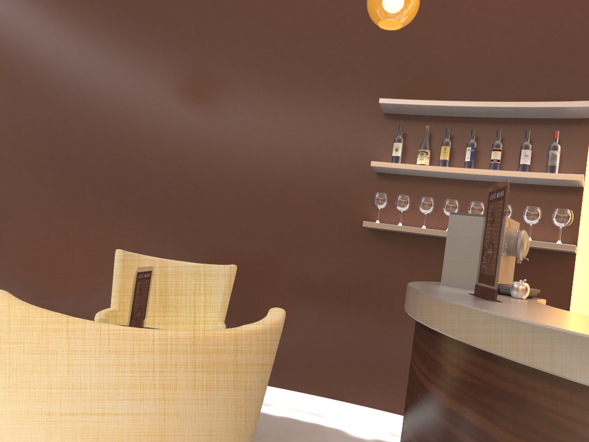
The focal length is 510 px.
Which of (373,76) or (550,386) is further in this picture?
(373,76)

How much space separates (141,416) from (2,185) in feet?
11.7

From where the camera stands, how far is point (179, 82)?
4044 millimetres

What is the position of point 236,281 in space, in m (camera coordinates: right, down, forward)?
(-0.45, 0.46, 3.93)

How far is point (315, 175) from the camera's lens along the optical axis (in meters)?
3.88

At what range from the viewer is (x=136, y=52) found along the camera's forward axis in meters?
4.06

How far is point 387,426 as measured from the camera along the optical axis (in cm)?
362

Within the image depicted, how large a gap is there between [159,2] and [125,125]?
1025mm

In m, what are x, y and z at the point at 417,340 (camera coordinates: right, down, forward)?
(0.45, 0.44, 1.86)

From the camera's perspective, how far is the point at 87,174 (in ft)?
13.2

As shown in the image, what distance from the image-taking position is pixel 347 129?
3855mm

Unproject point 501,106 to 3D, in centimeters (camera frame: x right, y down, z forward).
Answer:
(133, -74, 327)

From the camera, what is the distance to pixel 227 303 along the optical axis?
120 inches

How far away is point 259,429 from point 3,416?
2.39 metres

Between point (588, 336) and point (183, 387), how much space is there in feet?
2.76

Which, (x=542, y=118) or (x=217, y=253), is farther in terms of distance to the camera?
(x=217, y=253)

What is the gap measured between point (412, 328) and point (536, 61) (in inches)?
79.0

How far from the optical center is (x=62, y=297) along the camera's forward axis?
3971 millimetres

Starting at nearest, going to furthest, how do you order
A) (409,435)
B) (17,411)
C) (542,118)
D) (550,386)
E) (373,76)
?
(17,411)
(550,386)
(409,435)
(542,118)
(373,76)

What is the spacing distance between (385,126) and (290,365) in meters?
1.92

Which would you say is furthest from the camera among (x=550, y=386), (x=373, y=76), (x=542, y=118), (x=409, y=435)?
(x=373, y=76)

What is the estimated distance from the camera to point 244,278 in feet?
12.9

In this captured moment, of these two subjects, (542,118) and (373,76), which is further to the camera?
(373,76)
